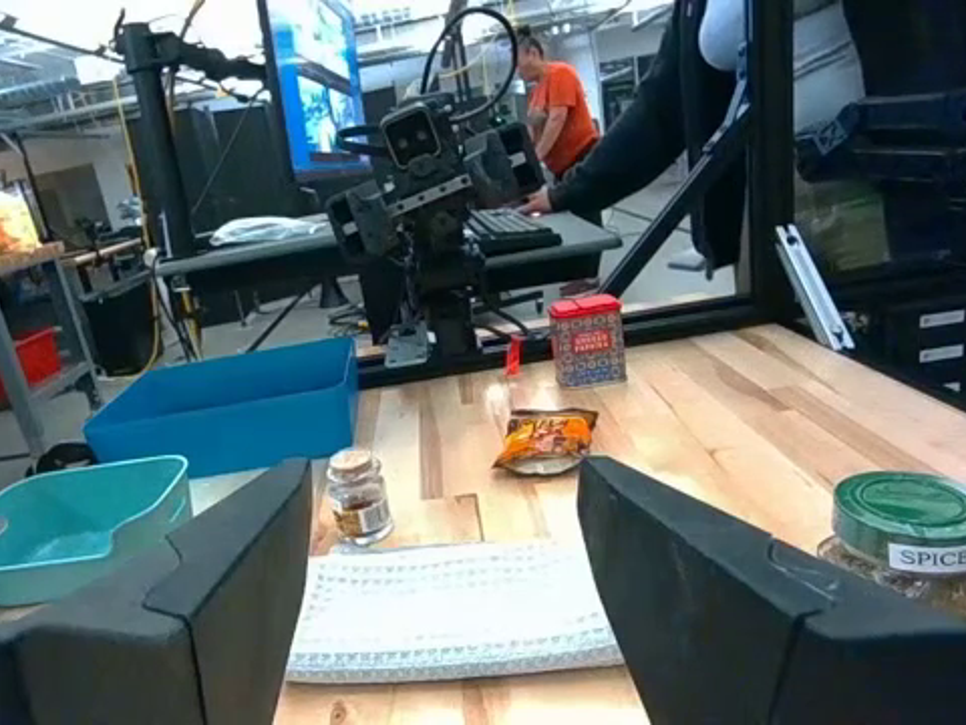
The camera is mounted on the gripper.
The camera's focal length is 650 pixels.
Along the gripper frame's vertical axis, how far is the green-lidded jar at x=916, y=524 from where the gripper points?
6.5 cm down
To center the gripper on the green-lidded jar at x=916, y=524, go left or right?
right
